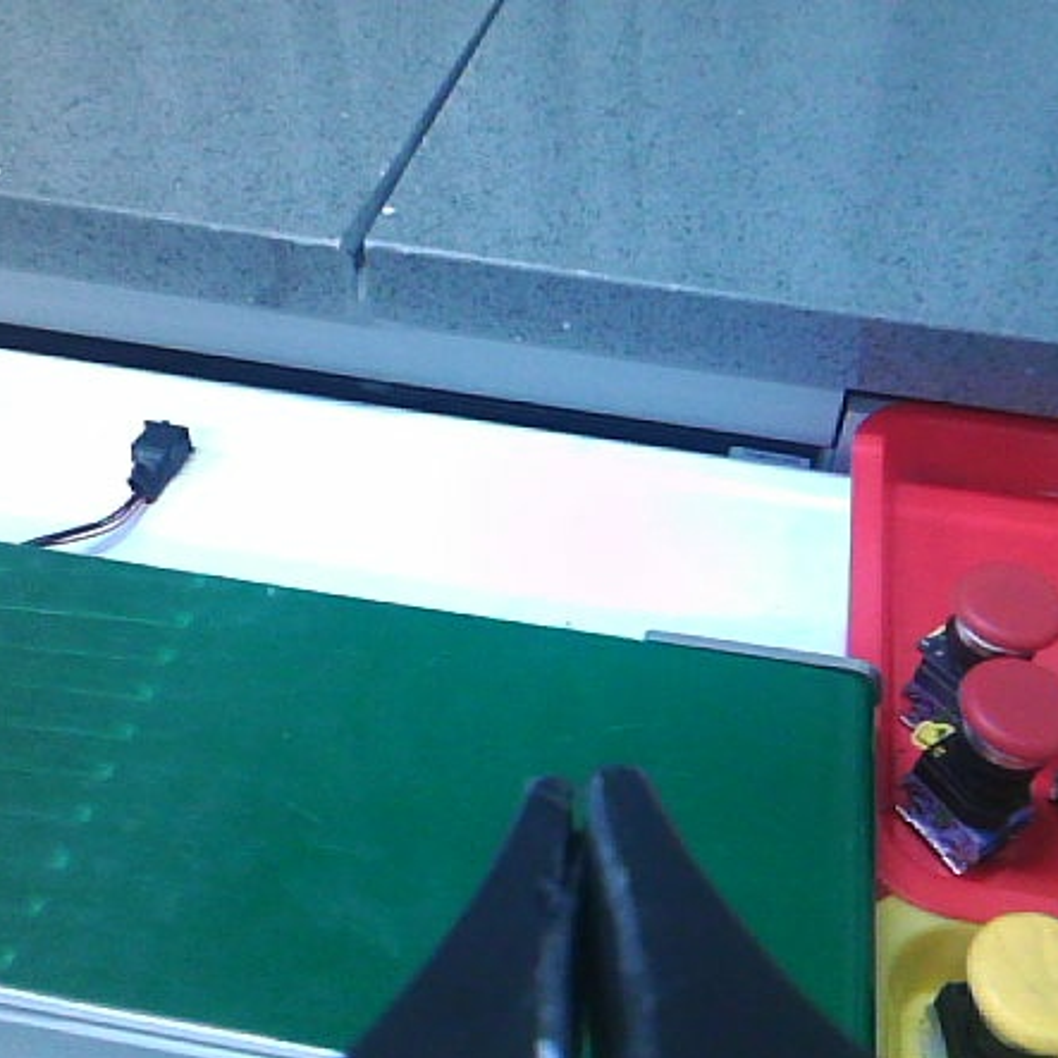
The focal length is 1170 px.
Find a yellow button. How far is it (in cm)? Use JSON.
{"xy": [1040, 980], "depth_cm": 30.9}
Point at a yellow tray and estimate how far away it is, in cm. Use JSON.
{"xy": [923, 949], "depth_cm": 36.9}
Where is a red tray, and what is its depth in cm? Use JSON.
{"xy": [958, 488], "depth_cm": 54.7}
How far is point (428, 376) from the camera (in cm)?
55.2
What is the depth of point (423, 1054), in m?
0.069
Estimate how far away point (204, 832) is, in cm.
33.9
